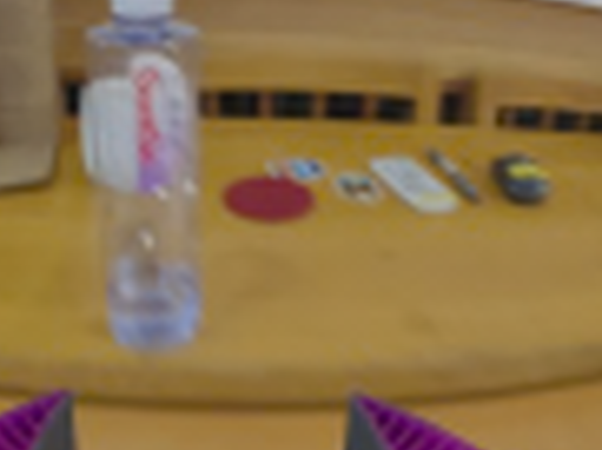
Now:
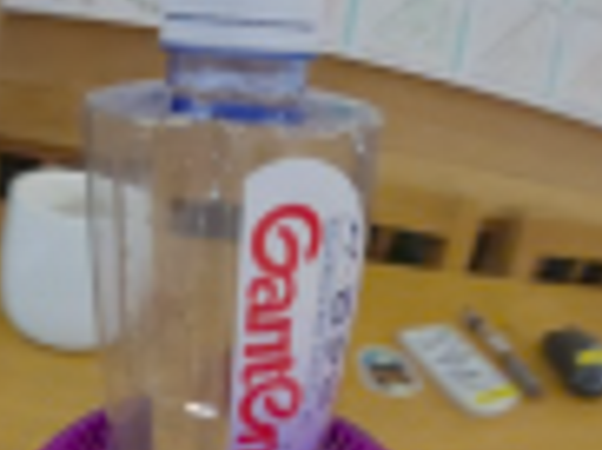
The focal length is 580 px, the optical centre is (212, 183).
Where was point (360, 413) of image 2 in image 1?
[331, 211]
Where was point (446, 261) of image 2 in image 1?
[419, 115]
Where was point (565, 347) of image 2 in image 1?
[505, 167]
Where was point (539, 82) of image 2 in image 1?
out of view
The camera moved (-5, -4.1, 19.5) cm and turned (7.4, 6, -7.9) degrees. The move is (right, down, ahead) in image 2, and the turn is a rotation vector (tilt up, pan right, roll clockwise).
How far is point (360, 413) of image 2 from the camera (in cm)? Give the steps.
Same point in image 1: (331, 211)
Lens distortion: too large to triangulate
Depth ≈ 34.8 cm
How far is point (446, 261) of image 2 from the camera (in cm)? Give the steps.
Same point in image 1: (419, 115)
Lens distortion: too large to triangulate
Depth ≈ 59.5 cm
